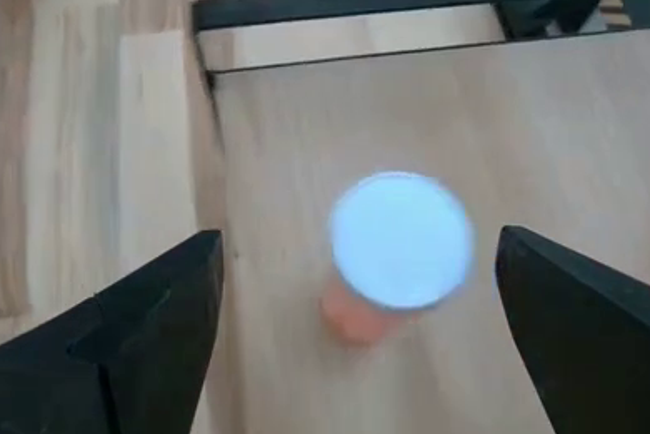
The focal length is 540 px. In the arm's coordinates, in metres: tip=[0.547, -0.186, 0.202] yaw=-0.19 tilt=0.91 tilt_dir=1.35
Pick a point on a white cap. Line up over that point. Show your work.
White cap: pixel (397, 244)
Spot straight below the gripper: (363, 250)
Gap right in the picture ≈ 0.005 m
Gap up in the picture ≈ -0.003 m
Picture right, in the arm's axes = (cos(yaw), sin(yaw)) = (cos(-0.19), sin(-0.19)) = (0.982, -0.189)
Picture up, in the arm's axes = (-sin(yaw), cos(yaw)) = (0.189, 0.982)
Move = gap right × picture right + gap up × picture up = 0.005 × (0.982, -0.189) + (-0.003) × (0.189, 0.982) = (0.004, -0.004) m
Goal = tip + move = (0.547, -0.186) + (0.004, -0.004) = (0.551, -0.190) m
Distance to move = √(0.004² + (-0.004)²) = 0.006 m
Lined up before the move (within 0.02 m)? 0.006 < 0.02, so yes
